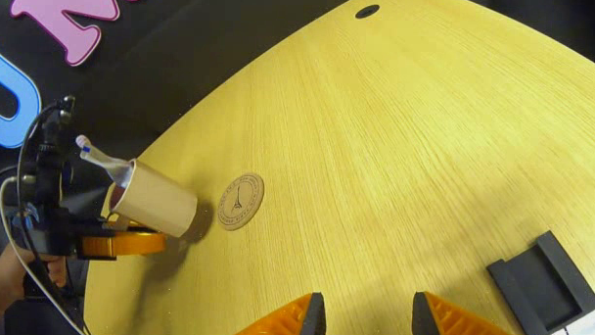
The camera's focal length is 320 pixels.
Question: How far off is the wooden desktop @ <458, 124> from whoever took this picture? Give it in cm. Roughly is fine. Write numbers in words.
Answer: twenty-seven centimetres

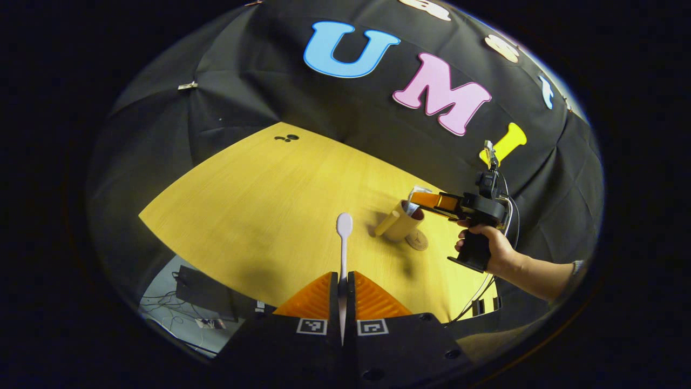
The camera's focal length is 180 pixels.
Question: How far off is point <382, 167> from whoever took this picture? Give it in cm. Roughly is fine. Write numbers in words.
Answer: seventy-five centimetres

